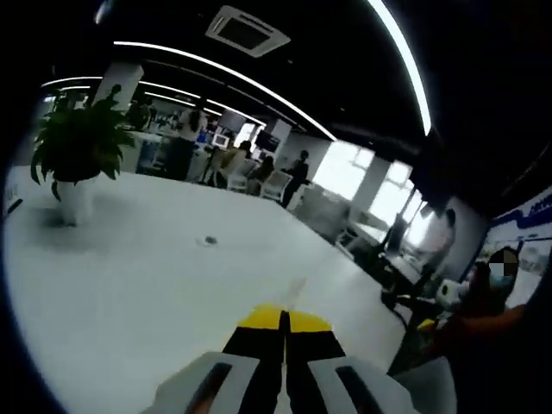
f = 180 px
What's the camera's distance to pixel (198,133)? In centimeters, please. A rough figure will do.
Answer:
211 centimeters.
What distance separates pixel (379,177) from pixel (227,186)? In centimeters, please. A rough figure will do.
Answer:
372 centimeters.
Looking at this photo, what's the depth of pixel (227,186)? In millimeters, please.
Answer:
2525 millimeters.
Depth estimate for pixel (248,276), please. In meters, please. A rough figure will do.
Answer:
0.46 meters.
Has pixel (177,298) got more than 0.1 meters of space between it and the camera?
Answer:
Yes.
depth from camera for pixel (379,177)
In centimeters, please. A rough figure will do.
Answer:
415 centimeters.
